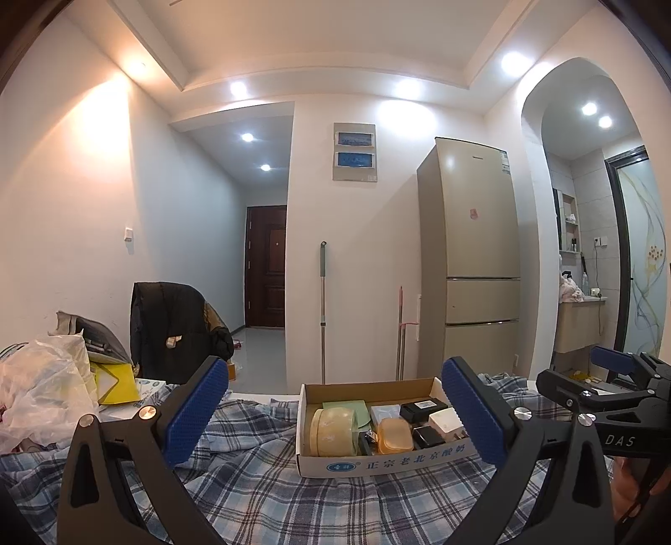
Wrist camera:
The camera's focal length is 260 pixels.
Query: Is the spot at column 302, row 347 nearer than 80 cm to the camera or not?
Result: Nope.
